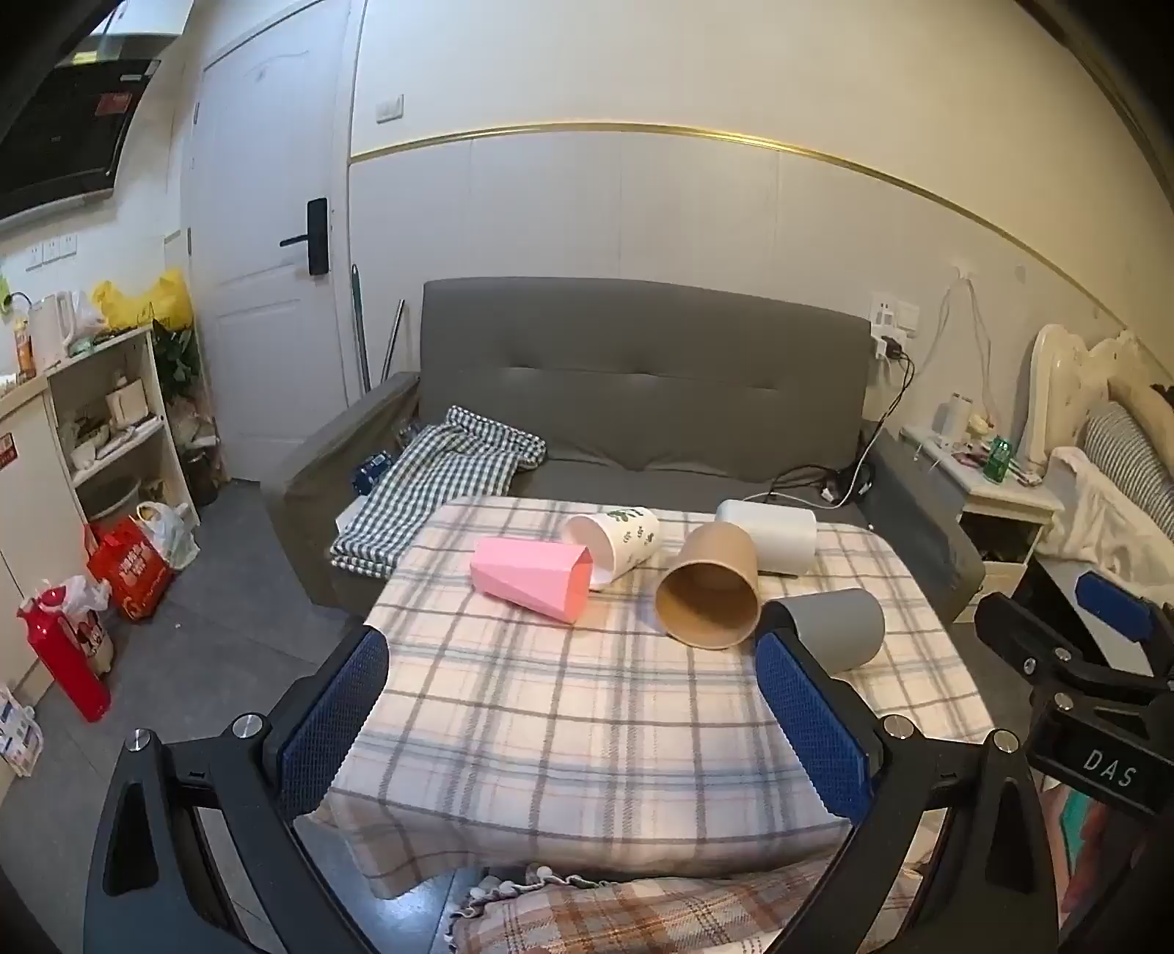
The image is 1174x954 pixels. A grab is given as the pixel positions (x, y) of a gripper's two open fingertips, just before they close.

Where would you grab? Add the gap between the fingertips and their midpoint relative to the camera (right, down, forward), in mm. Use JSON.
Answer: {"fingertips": [[667, 555], [763, 580]], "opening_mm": 87, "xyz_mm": [124, 55, 370]}

